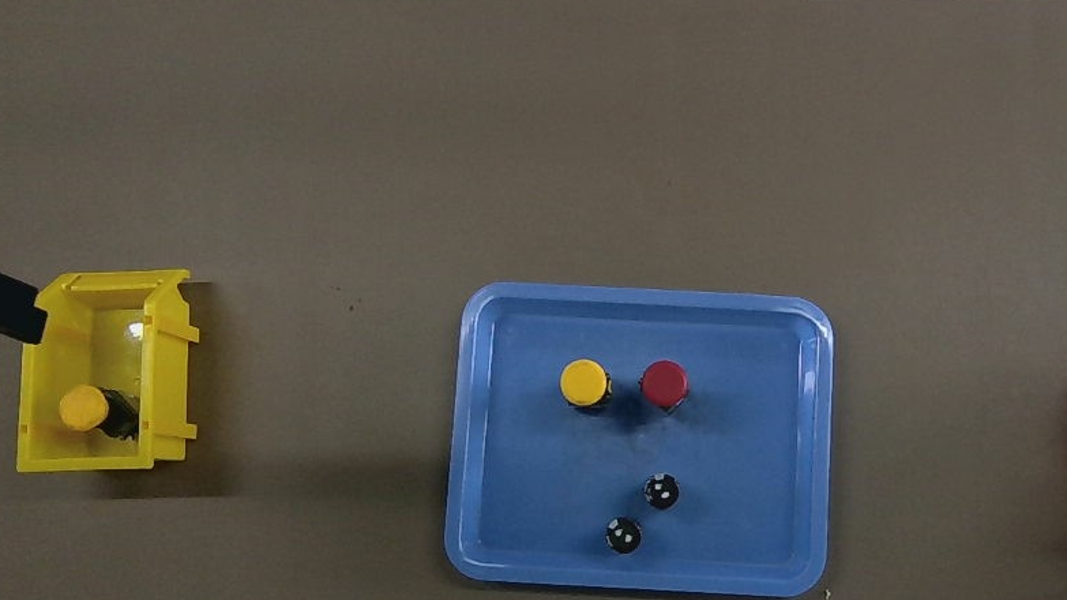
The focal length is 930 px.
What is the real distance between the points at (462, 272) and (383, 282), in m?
0.07
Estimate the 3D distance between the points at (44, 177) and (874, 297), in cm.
79.0
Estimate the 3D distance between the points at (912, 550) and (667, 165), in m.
0.42
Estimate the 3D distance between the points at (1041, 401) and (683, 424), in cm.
32.8
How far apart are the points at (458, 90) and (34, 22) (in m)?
0.41
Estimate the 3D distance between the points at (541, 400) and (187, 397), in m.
0.32
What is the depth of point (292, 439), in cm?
84.9
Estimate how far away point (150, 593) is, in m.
0.83
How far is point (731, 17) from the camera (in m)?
0.89
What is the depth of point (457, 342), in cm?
85.1
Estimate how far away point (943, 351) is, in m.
0.86
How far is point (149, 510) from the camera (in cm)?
84.3
